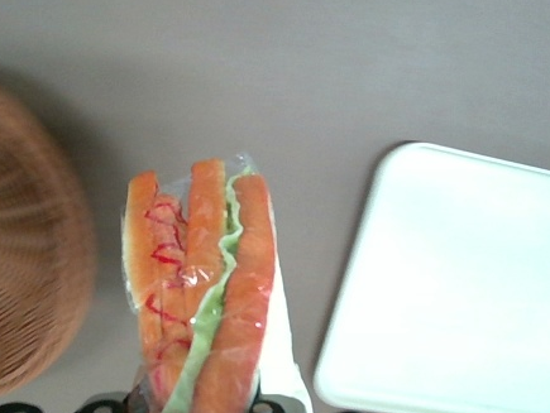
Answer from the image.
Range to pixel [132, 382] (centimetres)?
46.5 centimetres

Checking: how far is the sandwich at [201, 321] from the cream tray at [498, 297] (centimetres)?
41.6 centimetres

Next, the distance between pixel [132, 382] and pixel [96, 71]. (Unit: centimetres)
29.0 centimetres

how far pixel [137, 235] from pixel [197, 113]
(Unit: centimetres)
25.2 centimetres

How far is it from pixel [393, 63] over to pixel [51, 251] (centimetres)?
32.0 centimetres

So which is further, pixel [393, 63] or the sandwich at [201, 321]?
pixel [393, 63]

